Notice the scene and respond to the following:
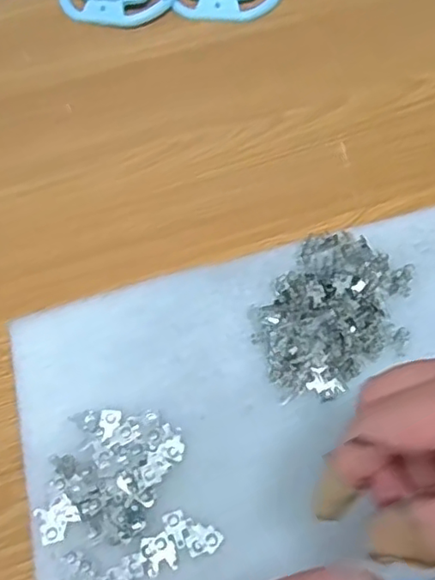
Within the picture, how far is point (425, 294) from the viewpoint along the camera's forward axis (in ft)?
1.181

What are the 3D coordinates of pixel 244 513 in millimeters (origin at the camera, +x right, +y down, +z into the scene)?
(13, 106, 300)

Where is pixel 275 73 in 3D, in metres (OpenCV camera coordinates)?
(0.046, -0.171, 0.477)

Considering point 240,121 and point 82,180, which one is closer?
point 82,180

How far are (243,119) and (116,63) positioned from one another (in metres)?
0.116

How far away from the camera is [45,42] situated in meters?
0.491

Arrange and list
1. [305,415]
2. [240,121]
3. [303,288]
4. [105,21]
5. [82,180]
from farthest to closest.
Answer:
[105,21] → [240,121] → [82,180] → [303,288] → [305,415]

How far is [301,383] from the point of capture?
1.084 feet

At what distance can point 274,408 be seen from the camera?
1.062ft

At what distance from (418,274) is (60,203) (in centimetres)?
23.1

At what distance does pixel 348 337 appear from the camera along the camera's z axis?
341 mm

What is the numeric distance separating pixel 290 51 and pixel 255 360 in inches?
11.14

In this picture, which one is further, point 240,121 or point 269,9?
point 269,9

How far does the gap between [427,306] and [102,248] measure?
0.654 ft

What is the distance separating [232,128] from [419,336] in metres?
0.205

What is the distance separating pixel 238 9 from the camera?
505 millimetres

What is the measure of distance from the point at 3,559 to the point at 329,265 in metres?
0.230

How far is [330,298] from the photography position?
13.82 inches

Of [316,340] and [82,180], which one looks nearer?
[316,340]

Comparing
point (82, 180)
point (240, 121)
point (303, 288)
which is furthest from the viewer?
point (240, 121)

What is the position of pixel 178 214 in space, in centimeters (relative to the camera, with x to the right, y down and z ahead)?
(-2.6, -5.1, 40.4)

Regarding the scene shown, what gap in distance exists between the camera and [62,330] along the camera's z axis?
0.344 m

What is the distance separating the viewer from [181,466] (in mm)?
308
